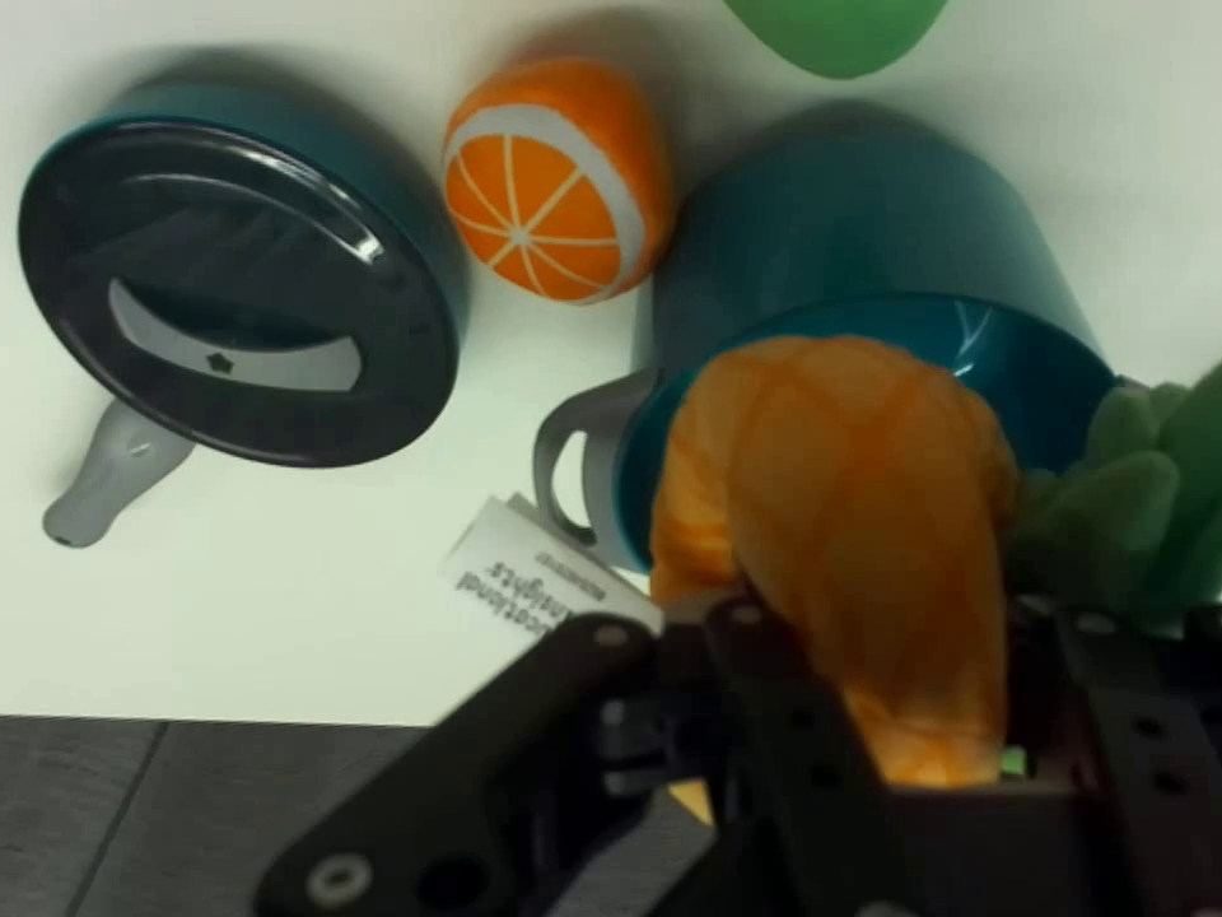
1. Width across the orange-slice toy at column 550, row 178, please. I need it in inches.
2.0 in
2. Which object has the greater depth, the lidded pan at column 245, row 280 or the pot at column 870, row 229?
the lidded pan
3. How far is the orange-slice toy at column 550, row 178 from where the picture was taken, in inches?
7.8 in
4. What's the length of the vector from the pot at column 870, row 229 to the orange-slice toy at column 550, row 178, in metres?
0.068 m
